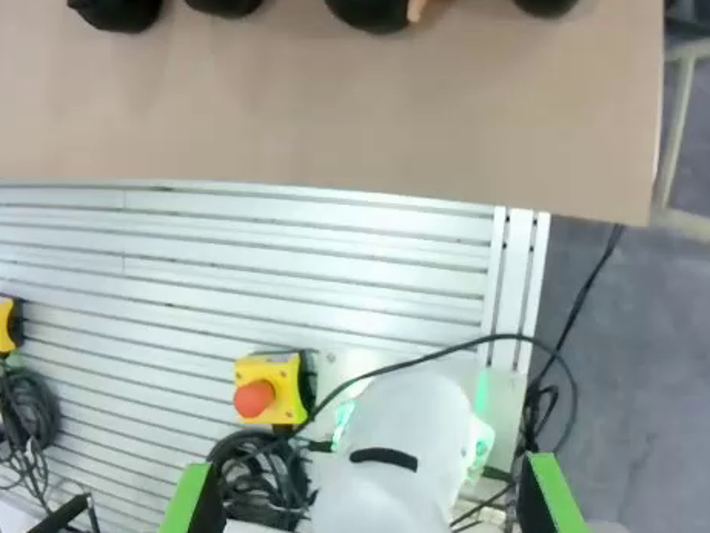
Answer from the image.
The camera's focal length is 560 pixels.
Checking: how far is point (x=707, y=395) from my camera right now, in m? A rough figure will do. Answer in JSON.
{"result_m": 1.26}
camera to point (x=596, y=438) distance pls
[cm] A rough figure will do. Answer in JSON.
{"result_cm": 135}
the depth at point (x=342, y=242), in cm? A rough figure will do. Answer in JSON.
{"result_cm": 64}
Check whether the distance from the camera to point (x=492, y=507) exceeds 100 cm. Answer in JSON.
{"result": false}
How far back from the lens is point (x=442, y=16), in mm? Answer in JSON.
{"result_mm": 447}
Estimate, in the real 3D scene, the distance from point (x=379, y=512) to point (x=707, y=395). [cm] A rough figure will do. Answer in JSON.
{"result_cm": 130}
